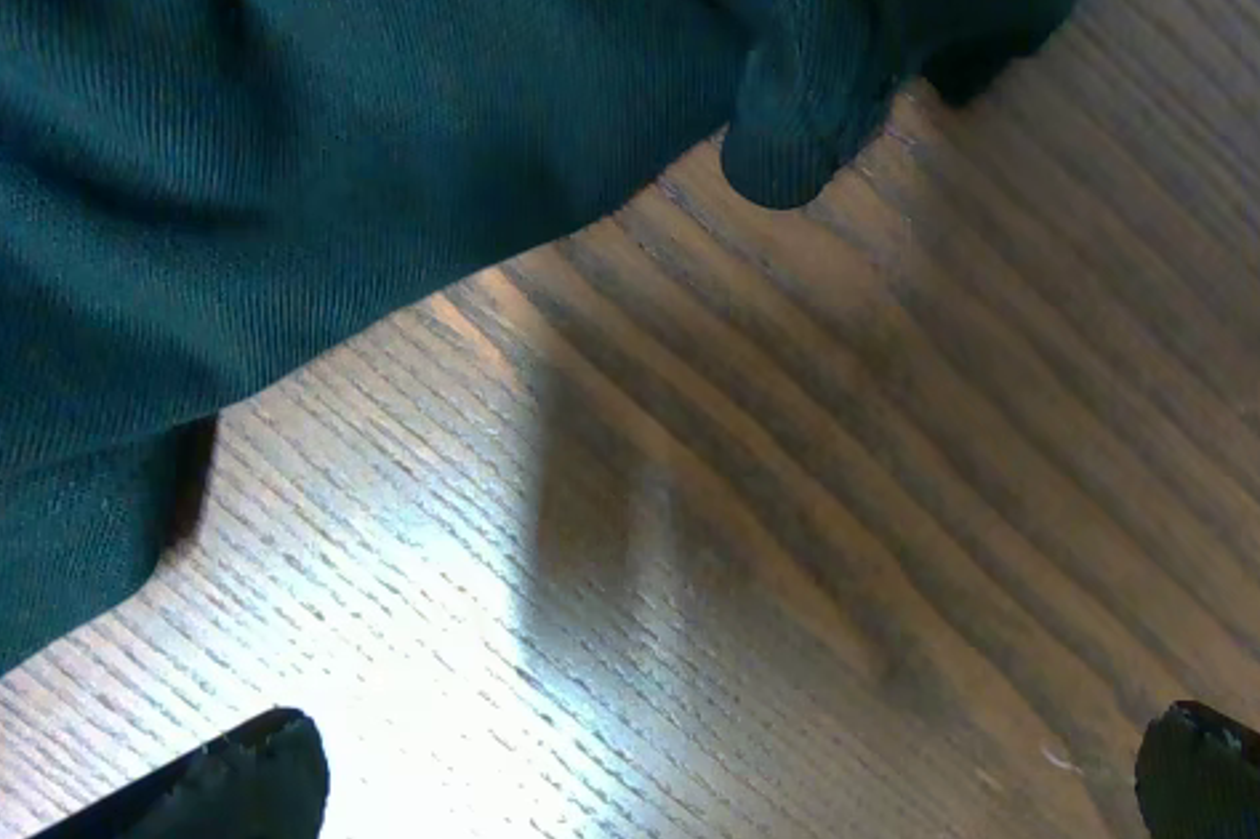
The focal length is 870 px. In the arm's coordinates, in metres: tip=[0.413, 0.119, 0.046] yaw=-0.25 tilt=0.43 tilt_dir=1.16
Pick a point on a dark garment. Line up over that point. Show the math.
Dark garment: pixel (211, 153)
Where the gripper would land: (708, 630)
Gap right in the image: about -0.072 m
Gap up in the image: about 0.075 m
Image right, in the arm's axes = (cos(yaw), sin(yaw)) = (cos(-0.25), sin(-0.25)) = (0.969, -0.247)
Image up, in the arm's axes = (-sin(yaw), cos(yaw)) = (0.247, 0.969)
Move = gap right * image right + gap up * image up = -0.072 * (0.969, -0.247) + 0.075 * (0.247, 0.969) = (-0.051, 0.090) m
Target = tip + move = (0.413, 0.119) + (-0.051, 0.090) = (0.362, 0.209) m
Length of the move = sqrt((-0.051)^2 + 0.090^2) = 0.103 m
Lined up already (within 0.02 m)? 0.103 >= 0.02, so no
